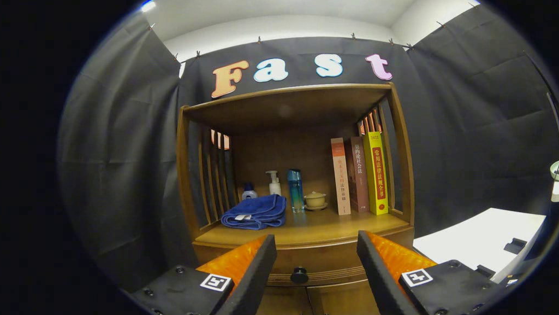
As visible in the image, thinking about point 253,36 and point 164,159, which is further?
point 253,36

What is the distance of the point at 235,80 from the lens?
1315 mm

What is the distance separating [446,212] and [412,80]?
4.203ft

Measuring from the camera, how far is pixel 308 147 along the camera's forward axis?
29.63 inches

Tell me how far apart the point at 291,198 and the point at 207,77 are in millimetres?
1426

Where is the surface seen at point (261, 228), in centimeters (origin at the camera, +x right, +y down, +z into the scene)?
(-5.8, 23.0, 47.7)

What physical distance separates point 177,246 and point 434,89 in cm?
238.0

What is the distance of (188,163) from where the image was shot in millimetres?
456

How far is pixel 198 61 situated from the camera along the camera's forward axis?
4.898ft

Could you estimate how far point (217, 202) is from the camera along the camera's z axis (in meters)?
0.59

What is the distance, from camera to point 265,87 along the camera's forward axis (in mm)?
1241

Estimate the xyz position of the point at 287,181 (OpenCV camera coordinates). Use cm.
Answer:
(3.4, 11.4, 74.5)

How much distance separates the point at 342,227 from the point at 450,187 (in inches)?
45.23

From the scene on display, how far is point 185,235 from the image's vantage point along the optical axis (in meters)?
0.97

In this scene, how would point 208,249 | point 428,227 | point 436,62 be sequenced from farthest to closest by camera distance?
point 436,62 > point 428,227 > point 208,249

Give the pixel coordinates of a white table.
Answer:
(476, 240)

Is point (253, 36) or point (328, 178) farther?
point (253, 36)

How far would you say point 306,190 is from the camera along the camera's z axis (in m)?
0.73

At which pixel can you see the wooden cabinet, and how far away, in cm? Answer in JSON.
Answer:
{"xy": [297, 180], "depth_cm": 67.3}
